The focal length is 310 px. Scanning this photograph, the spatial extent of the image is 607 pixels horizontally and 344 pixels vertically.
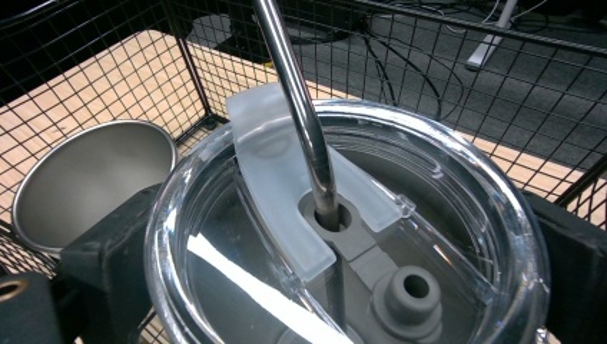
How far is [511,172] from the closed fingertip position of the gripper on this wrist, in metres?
0.262

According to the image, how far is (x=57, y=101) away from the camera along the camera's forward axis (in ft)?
1.335

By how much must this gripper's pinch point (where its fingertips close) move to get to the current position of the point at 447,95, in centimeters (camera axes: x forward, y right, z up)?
(123.3, 61.8, 33.7)

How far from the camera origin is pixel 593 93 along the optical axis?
1.290 meters

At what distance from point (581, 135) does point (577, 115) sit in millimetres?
87

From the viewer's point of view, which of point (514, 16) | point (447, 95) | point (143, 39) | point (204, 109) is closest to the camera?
point (204, 109)

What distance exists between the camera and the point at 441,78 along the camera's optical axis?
4.528 ft

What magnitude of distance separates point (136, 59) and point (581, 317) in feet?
1.782

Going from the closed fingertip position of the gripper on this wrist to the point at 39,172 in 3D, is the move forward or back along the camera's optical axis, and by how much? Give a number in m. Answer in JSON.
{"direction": "forward", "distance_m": 0.065}

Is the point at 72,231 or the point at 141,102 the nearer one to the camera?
the point at 72,231

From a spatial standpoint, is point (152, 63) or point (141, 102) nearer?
point (141, 102)

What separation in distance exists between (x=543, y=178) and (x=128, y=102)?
0.474 metres

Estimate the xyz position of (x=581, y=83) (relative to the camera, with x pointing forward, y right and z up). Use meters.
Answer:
(1.337, 1.207, 0.379)

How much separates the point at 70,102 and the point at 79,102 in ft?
0.038

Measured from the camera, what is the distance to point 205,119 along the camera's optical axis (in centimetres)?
35.7

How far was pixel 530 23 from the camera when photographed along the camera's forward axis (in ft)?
5.377

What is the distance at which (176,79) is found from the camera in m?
0.419

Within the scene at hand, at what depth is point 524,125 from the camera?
1203 mm

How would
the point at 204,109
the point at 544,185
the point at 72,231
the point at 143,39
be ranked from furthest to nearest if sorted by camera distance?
the point at 143,39
the point at 204,109
the point at 544,185
the point at 72,231

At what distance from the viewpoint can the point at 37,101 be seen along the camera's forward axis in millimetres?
408

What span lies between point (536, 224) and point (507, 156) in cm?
28.5

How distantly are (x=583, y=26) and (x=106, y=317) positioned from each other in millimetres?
2274

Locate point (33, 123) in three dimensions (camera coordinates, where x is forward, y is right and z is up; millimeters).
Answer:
(381, -332, 59)

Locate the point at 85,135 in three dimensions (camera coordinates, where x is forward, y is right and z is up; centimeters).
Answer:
(19.1, -13.5, 2.2)

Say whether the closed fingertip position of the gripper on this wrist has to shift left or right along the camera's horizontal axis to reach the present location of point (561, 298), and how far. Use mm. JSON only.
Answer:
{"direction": "right", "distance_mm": 44}

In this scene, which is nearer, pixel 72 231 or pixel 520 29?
pixel 72 231

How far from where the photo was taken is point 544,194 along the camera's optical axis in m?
0.276
